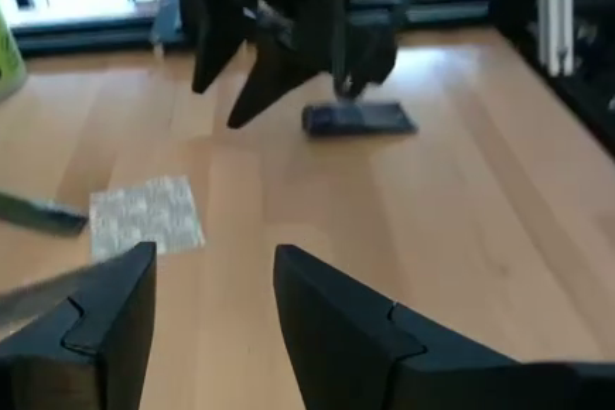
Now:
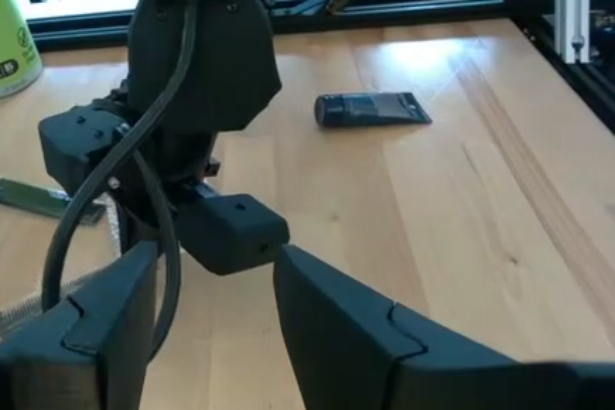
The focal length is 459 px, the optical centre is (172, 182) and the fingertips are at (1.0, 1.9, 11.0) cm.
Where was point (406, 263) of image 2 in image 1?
[396, 272]
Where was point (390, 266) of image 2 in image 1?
[380, 275]
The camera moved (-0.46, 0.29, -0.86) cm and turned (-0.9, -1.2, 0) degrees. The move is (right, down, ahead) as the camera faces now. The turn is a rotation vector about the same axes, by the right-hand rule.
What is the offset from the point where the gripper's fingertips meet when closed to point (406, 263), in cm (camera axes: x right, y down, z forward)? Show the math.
In image 1: (396, 272)
Lens distortion: small
Corrected for the turn = (396, 272) rotated by (0.9, 1.2, 0) degrees = (407, 265)
Shift in y = 265 − 263 = 2 px, too small to triangulate
Depth by eye ≈ 32.4 cm
Right of the camera ≈ 16.7 cm
Down from the camera ≈ 5.8 cm
Offset = (right, down, depth) − fingertips = (16.7, 5.8, 32.4) − (1.0, 1.9, 11.0) = (15.7, 3.9, 21.4) cm
Would closing now pinch that exact spot? no
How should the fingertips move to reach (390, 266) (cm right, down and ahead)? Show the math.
In image 1: (380, 275)
Lens distortion: small
Corrected for the turn = (380, 275) rotated by (0.9, 1.2, 0) degrees = (391, 268)
Shift in y = 268 − 266 = 2 px, too small to triangulate
Depth by eye ≈ 32.4 cm
Right of the camera = (x − centre x) × depth ÷ focal length = (390 − 172) × 32.4 ÷ 459 = 15.4 cm
Down from the camera = (y − centre y) × depth ÷ focal length = (266 − 182) × 32.4 ÷ 459 = 5.9 cm
Offset = (right, down, depth) − fingertips = (15.4, 5.9, 32.4) − (1.0, 1.9, 11.0) = (14.4, 4.0, 21.4) cm
Would closing now pinch that exact spot? no
